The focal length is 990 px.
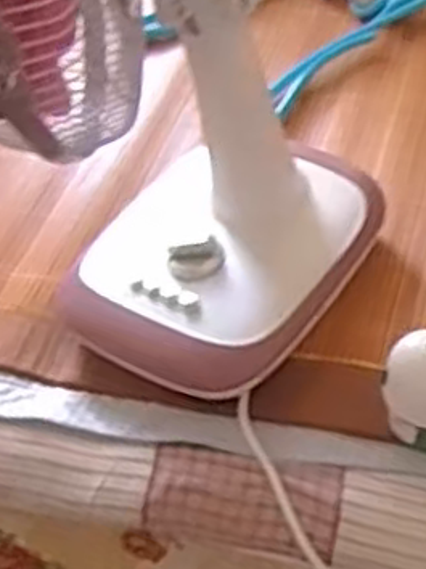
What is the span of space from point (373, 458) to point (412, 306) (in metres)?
0.143

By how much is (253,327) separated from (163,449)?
0.364 ft

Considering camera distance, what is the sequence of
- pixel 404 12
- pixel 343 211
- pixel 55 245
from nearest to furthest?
1. pixel 343 211
2. pixel 55 245
3. pixel 404 12

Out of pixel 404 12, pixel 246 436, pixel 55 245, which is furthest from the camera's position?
pixel 404 12

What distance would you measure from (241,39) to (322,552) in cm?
36.6

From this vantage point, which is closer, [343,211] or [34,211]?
[343,211]

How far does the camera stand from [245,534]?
2.324 ft

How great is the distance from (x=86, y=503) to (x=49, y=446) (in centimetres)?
5.1

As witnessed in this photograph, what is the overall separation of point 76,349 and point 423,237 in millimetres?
303

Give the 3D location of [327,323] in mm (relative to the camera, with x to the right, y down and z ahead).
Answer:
(91, 31, 788)

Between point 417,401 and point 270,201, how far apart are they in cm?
22.5

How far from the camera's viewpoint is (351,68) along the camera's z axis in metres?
1.025

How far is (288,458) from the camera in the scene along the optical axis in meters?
0.714

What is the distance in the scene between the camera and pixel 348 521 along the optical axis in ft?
2.245

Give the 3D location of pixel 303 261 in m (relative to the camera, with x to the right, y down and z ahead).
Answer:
(0.072, -0.019, 0.784)

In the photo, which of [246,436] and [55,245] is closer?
[246,436]

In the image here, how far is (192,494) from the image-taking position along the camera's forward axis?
0.719m

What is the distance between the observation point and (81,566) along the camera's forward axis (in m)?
0.845

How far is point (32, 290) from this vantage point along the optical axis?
869 millimetres

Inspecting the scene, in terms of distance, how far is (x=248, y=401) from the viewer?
0.747 m

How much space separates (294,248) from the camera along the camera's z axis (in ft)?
2.585

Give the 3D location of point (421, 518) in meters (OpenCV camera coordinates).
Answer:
(0.141, 0.157, 0.674)
